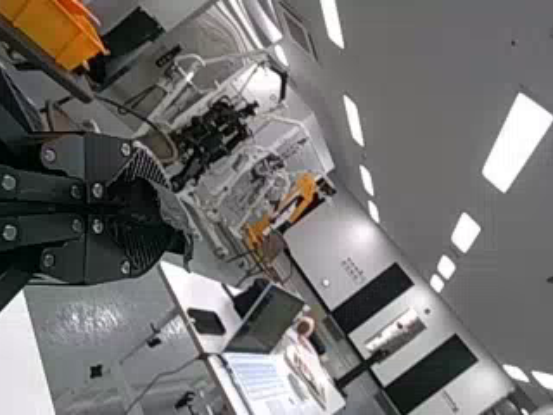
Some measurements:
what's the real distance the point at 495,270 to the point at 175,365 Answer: 436 cm
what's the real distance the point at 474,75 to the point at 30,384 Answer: 313 cm
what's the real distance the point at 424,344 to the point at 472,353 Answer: 109 cm
